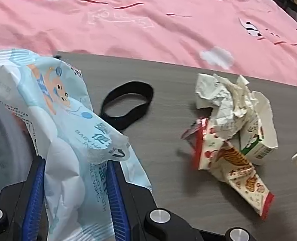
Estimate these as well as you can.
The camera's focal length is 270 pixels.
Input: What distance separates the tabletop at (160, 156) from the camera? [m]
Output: 0.259 meters
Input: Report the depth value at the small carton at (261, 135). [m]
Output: 0.269 meters
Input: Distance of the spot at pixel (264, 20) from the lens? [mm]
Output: 803 millimeters
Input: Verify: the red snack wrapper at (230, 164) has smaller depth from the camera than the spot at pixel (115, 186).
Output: no
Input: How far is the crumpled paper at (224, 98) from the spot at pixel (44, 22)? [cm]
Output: 38.7 centimeters
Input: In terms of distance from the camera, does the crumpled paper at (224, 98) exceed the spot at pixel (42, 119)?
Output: yes
